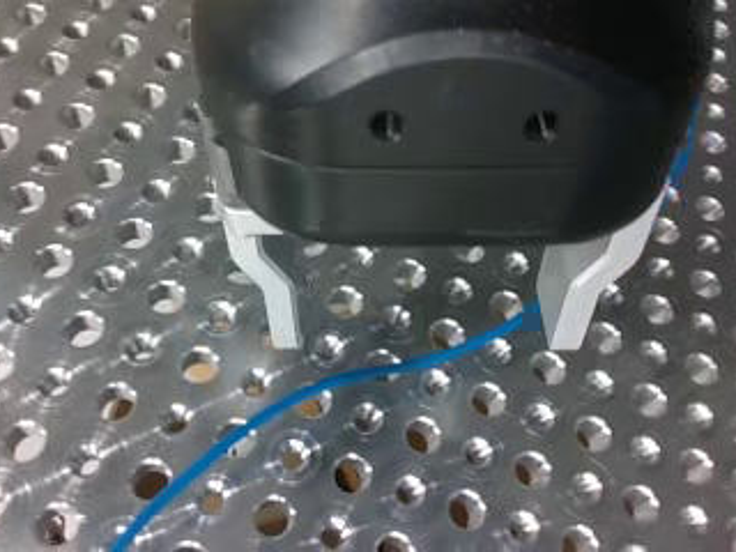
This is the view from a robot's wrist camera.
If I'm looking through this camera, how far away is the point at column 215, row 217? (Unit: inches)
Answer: 7.3
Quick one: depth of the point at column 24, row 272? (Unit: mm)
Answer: 170
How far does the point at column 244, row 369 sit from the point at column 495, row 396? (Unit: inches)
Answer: 2.5
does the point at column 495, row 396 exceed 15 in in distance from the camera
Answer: no
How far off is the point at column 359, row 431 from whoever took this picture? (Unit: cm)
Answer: 16.6
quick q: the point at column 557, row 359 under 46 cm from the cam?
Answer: yes
